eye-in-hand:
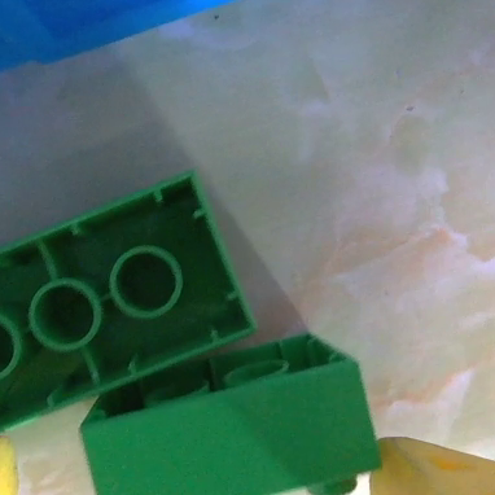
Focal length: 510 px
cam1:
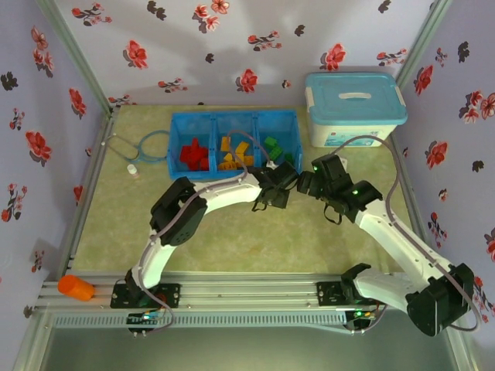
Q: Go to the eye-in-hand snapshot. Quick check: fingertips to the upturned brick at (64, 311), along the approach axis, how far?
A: 0.7 inches
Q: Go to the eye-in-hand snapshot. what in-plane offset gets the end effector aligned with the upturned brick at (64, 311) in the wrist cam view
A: left 1.0 inches, up 0.6 inches
